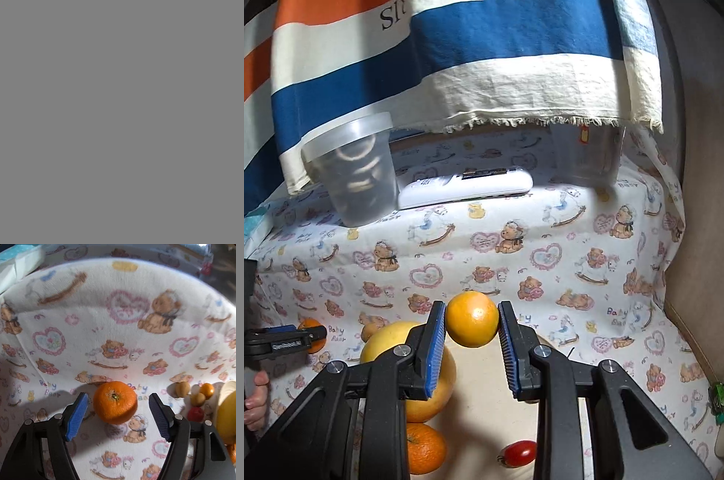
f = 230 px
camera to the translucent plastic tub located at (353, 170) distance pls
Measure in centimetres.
18.7 cm
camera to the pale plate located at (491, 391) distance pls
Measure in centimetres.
18.4 cm
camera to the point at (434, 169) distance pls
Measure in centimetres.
29.6 cm
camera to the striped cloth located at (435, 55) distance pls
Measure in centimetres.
13.3 cm
